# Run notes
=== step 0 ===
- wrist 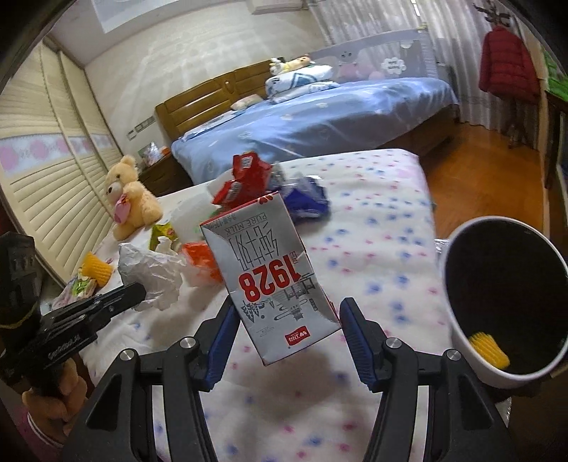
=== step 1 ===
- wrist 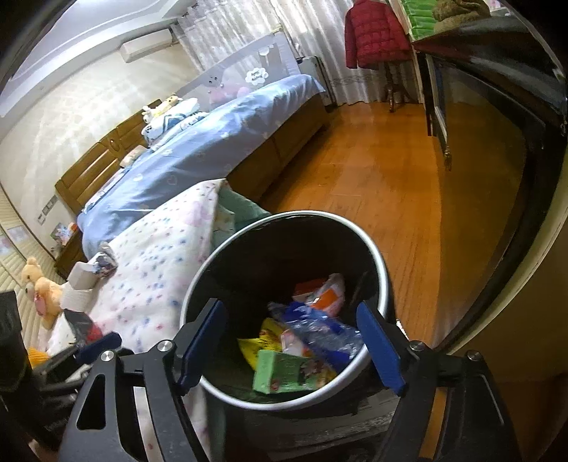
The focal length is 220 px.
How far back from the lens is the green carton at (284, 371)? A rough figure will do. 201 mm
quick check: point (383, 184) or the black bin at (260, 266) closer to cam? the black bin at (260, 266)
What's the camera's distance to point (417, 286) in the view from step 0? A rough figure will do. 147 mm
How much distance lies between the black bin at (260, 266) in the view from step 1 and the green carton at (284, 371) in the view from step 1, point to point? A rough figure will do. 129 mm
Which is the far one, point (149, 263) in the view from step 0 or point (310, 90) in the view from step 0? point (310, 90) in the view from step 0
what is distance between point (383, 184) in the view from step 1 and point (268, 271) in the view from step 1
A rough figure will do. 821 mm
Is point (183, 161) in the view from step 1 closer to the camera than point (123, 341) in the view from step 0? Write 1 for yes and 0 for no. 0
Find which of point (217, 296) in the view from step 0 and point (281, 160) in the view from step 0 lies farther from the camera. point (281, 160) in the view from step 0
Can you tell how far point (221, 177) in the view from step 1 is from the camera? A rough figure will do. 807 mm
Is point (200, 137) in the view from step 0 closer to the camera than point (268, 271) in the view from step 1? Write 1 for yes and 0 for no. 0
